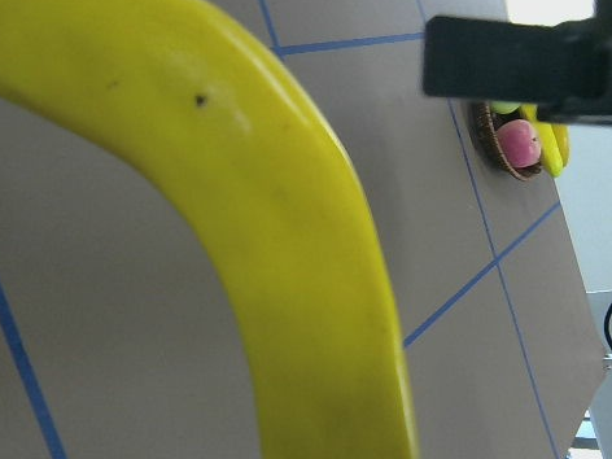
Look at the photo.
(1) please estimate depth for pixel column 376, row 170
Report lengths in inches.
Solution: Approximately 32.0 inches.
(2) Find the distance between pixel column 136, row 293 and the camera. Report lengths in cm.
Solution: Approximately 50.4 centimetres.
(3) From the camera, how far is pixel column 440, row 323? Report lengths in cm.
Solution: Approximately 87.1 centimetres.
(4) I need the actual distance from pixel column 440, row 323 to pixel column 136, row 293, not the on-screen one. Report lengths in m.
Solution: Approximately 0.504 metres.
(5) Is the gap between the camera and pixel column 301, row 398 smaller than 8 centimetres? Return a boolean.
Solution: False
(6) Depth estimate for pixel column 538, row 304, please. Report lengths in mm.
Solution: Approximately 1159 millimetres.
